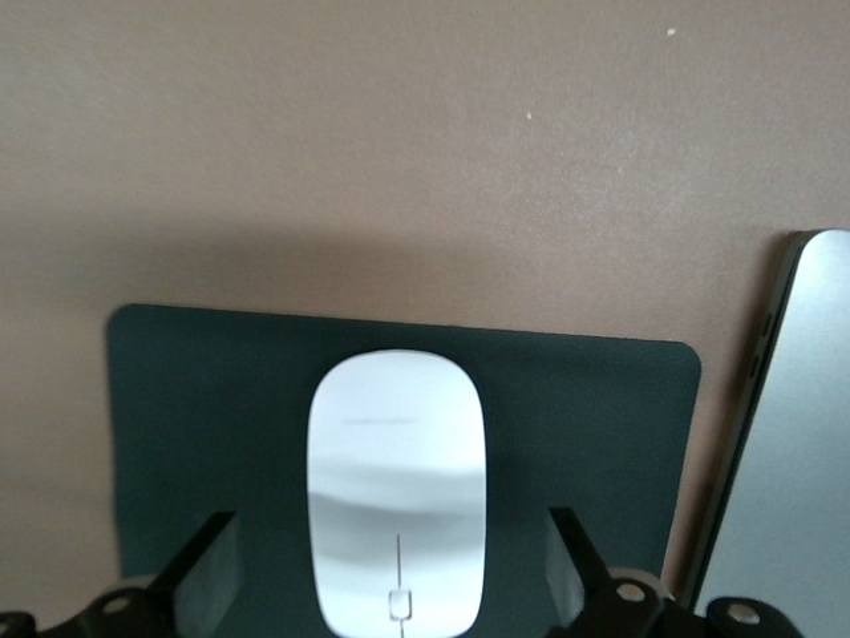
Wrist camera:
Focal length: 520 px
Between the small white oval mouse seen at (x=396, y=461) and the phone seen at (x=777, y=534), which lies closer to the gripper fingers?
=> The small white oval mouse.
